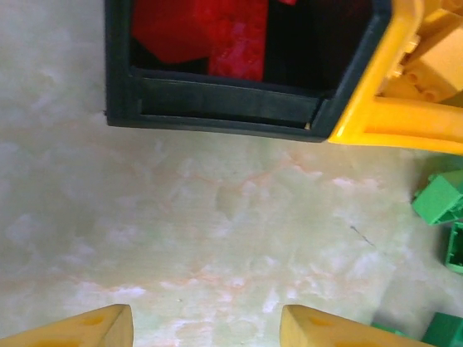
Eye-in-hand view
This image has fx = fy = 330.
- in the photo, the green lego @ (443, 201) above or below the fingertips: above
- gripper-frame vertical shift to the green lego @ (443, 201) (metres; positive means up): -0.029
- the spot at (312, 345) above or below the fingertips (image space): below
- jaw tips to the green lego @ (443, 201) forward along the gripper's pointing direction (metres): 0.114
